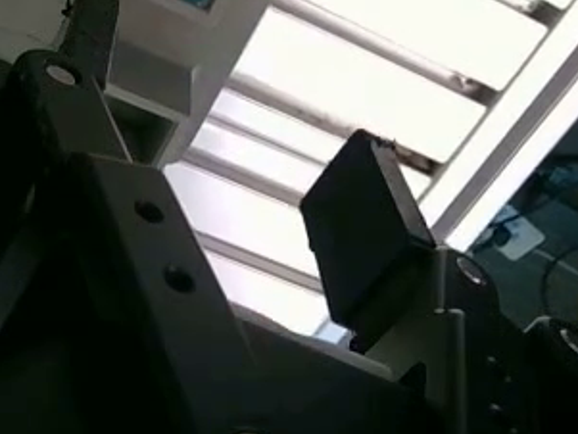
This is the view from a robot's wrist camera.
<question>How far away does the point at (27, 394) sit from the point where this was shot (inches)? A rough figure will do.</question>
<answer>The camera is 3 inches from the point at (27, 394).</answer>
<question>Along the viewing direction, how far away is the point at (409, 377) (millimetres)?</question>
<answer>Close to 104 millimetres.</answer>
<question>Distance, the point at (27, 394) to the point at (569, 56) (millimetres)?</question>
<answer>Best guess: 293 millimetres.</answer>
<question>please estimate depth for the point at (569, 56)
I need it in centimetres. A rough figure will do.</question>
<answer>Estimated at 32 centimetres.</answer>
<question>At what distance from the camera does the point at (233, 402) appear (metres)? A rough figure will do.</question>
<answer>0.07 metres from the camera.</answer>
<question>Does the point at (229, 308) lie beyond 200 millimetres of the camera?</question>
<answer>no</answer>
